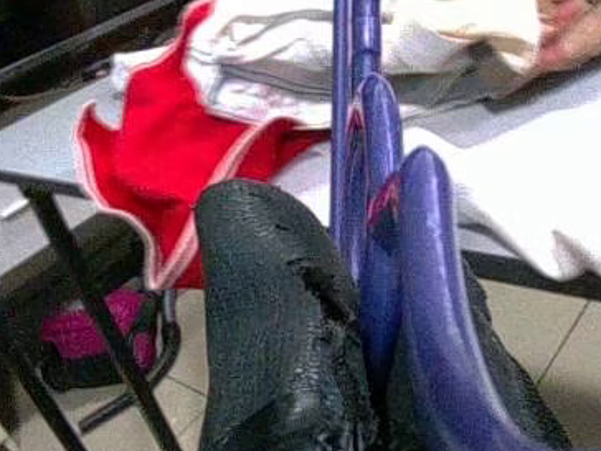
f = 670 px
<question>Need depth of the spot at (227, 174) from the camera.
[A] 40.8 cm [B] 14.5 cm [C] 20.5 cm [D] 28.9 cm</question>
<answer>[A]</answer>
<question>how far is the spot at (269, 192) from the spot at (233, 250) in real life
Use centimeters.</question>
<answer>1.2 cm</answer>
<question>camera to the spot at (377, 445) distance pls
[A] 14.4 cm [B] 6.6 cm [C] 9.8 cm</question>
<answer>[B]</answer>
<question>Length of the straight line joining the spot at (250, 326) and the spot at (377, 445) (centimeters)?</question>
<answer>1.7 cm</answer>
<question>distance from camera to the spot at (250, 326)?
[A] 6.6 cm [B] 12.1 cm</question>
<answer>[A]</answer>
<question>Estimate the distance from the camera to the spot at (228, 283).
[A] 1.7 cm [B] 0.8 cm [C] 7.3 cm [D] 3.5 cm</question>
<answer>[C]</answer>
